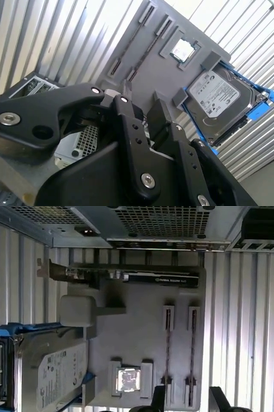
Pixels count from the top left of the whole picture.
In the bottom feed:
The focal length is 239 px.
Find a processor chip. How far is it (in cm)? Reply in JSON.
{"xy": [127, 380], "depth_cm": 35.0}
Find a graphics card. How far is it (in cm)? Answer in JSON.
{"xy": [128, 275], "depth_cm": 27.8}
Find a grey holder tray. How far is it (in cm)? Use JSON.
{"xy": [136, 334], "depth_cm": 35.4}
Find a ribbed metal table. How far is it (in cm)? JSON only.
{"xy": [268, 323], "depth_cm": 35.3}
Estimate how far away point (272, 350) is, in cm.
35.5
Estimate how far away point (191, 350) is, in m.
0.352
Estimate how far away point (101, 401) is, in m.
0.361
